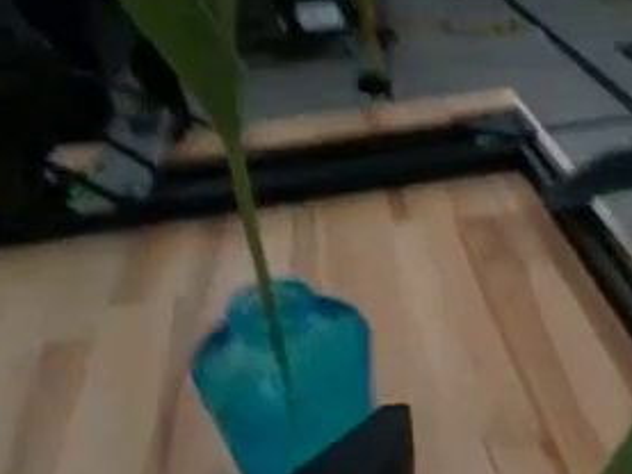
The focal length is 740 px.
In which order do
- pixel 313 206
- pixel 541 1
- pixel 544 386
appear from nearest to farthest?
pixel 544 386 → pixel 313 206 → pixel 541 1

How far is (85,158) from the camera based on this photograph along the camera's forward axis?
0.609m

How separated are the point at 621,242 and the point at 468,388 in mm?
145

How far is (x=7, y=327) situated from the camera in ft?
1.573

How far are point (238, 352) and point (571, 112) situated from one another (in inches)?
103.54

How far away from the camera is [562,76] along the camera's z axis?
9.875 ft

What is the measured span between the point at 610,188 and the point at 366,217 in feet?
0.553

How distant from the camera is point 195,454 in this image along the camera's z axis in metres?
0.355

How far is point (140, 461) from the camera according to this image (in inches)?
14.08

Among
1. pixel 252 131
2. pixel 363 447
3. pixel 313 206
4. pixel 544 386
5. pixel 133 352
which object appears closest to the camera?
pixel 363 447

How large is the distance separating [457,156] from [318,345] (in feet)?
1.044

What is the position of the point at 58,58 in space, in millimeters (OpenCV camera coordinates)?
(-169, -120, 563)

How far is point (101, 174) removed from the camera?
59.4 cm

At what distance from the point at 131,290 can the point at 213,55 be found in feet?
1.069

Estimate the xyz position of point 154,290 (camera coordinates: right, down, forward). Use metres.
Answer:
(-0.097, 0.034, 0.487)

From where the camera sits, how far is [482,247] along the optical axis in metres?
0.470

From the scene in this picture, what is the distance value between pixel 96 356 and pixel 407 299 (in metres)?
0.174

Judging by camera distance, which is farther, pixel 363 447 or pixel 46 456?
pixel 46 456

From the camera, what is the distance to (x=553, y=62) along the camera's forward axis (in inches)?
124.32

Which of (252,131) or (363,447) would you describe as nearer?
(363,447)

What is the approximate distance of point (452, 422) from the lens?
0.339 m

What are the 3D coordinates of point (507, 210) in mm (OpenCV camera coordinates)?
(133, -19, 506)

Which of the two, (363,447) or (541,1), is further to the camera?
(541,1)
